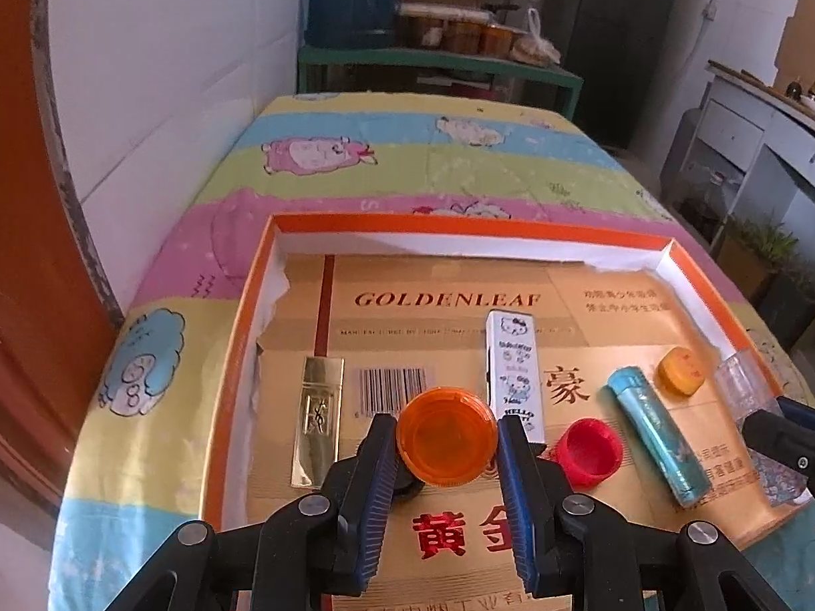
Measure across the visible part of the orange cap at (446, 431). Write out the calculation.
True size ≈ 3.0 cm
Edges: (446, 387), (446, 486)
Size in the image = 486 - 387 = 99 px
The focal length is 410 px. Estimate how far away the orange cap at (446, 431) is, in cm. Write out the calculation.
Depth = focal length * true size / size in the image = 410 * 3.0 / 99 = 12.4 cm
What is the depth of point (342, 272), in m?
0.250
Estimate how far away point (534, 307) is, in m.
0.252
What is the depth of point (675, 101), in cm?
185.2
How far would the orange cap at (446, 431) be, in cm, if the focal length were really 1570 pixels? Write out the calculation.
Depth = focal length * true size / size in the image = 1570 * 3.0 / 99 = 47.6 cm
